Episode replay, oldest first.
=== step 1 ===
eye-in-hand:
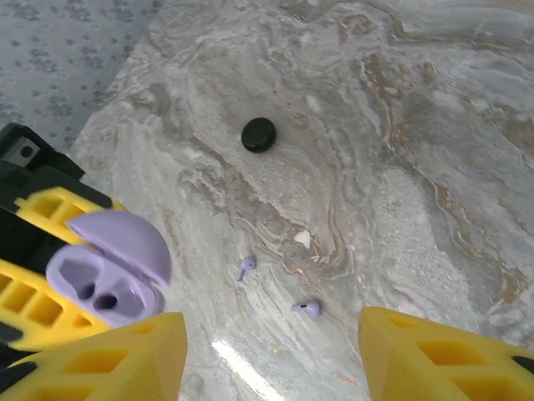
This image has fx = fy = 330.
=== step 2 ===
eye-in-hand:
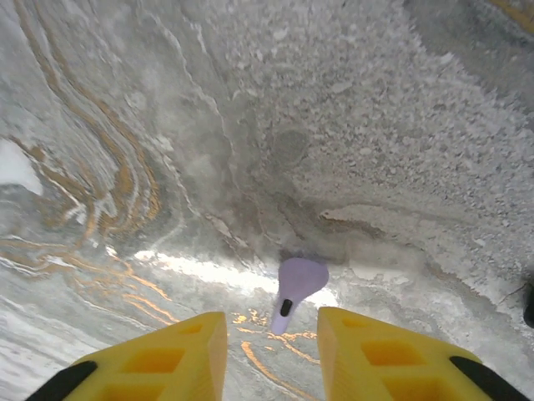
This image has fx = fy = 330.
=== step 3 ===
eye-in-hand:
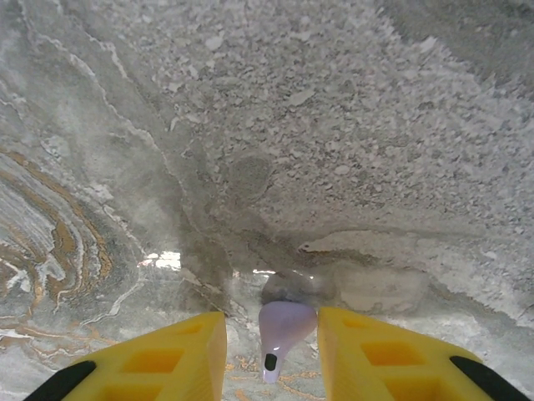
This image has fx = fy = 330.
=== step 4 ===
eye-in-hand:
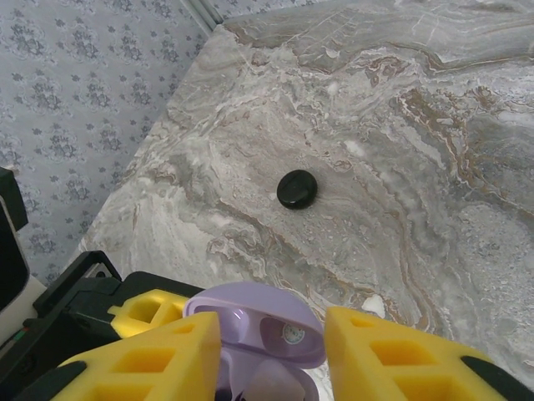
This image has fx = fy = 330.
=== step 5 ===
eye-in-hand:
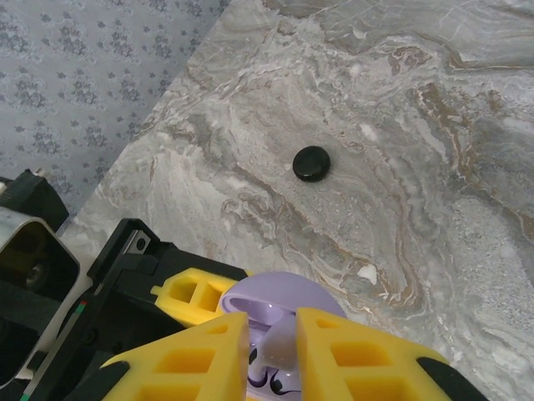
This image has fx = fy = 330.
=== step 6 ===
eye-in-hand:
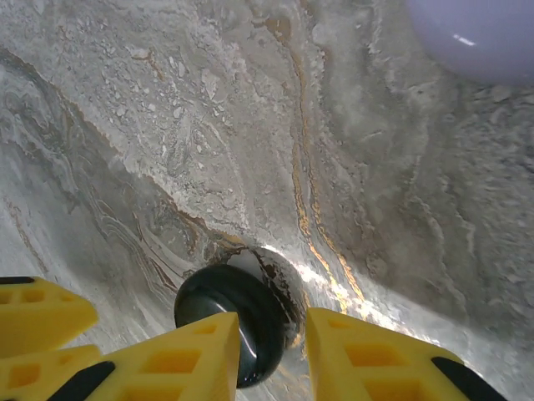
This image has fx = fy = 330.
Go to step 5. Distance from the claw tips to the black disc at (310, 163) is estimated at 0.332 m.
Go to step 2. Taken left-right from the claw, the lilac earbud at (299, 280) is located 0.010 m to the right.
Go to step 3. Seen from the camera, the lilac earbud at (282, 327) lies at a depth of 0.090 m.
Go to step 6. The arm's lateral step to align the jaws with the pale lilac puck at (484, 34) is 0.042 m to the right.
